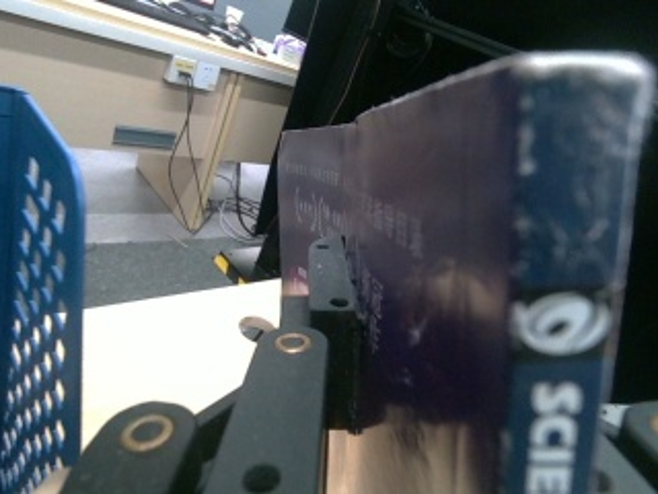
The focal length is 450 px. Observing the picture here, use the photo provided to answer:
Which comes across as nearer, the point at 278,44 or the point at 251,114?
the point at 251,114

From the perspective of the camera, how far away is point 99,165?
2026 millimetres

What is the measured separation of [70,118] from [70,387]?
1.403m

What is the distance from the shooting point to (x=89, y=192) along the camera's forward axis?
180.4cm

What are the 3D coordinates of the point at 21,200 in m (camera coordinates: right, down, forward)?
(-0.144, -0.022, 0.203)

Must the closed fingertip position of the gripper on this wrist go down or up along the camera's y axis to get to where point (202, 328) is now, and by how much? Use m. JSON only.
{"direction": "down", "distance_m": 0.087}

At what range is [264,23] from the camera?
213.0 centimetres

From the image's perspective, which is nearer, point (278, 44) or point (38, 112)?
point (38, 112)

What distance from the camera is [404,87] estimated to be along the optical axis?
60.46 inches

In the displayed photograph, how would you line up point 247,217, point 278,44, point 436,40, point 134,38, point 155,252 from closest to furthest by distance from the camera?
1. point 134,38
2. point 436,40
3. point 155,252
4. point 278,44
5. point 247,217

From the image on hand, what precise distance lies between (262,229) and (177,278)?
383 mm

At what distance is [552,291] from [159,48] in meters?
1.535

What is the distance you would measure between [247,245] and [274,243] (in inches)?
10.32

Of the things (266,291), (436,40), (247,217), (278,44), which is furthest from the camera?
(247,217)

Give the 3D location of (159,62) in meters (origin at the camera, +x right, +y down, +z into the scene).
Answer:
(-0.533, -0.578, 1.378)

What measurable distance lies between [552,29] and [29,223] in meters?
1.343

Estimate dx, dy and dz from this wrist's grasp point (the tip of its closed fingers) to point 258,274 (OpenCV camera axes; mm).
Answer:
(-286, 102, 1636)

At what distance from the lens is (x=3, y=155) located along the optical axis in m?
0.201

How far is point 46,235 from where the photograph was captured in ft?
0.609

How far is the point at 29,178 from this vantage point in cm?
19.5

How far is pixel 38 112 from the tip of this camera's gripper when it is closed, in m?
0.155

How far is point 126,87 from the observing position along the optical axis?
1.364m

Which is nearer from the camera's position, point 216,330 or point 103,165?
point 216,330

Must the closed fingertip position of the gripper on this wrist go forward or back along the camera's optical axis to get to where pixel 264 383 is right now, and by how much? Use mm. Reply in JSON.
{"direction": "back", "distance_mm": 49}

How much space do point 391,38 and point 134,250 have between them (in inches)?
45.57

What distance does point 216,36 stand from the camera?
161.5 cm

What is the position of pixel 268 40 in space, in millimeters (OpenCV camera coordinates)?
(-301, -1021, 2188)
